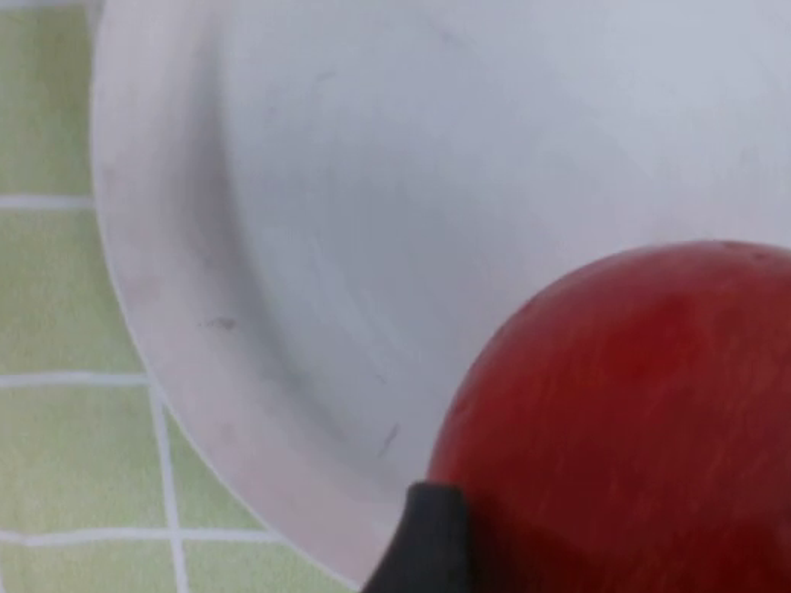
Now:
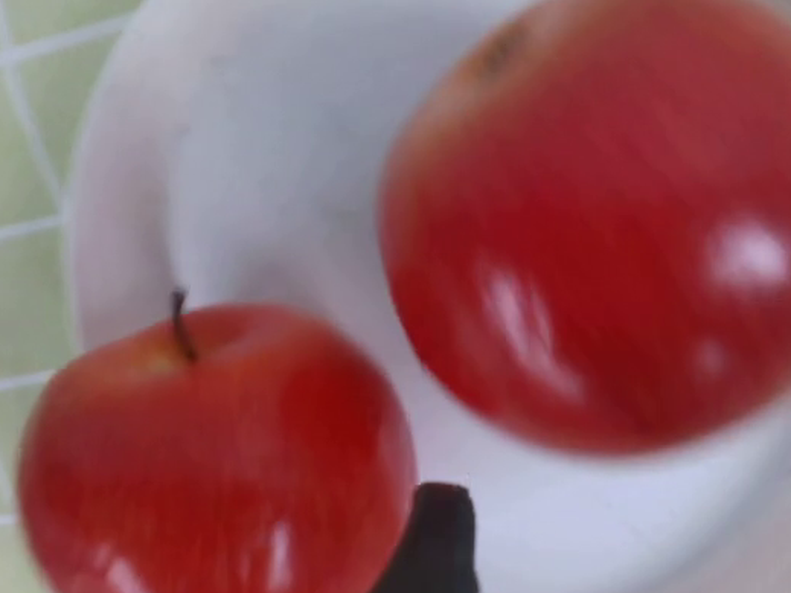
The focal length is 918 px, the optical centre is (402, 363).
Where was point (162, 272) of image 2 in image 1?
[205, 89]
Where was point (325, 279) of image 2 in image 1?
[407, 132]
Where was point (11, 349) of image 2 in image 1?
out of view
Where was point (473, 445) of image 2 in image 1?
hidden
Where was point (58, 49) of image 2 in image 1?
out of view
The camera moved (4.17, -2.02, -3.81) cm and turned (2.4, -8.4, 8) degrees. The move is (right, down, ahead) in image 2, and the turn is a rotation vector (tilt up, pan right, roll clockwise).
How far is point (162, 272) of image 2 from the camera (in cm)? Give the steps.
Match in image 1: (205, 89)
Lens distortion: small
Without the rotation = (205, 89) rotated by (-2.4, 8.4, -8) degrees = (311, 156)
Shift in x = 311 - 162 = 149 px
Pixels from centre = 311 - 402 = -91 px
Depth = (focal length · move right - pixels from centre · move ahead) / shift = (918 · 4.17 - (-91) · (-3.81)) / 149 = (3828.06 - 346.71) / 149 = 3481.35 / 149 = 23.4 cm
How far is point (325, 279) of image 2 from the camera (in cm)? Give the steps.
Match in image 1: (407, 132)
Lens distortion: small
Without the rotation = (407, 132) rotated by (-2.4, 8.4, -8) degrees = (512, 163)
Shift in x = 512 - 325 = 187 px
Pixels from centre = 512 - 402 = 110 px
Depth = (focal length · move right - pixels from centre · move ahead) / shift = (918 · 4.17 - 110 · (-3.81)) / 187 = (3828.06 - (-419.1)) / 187 = 4247.16 / 187 = 22.7 cm
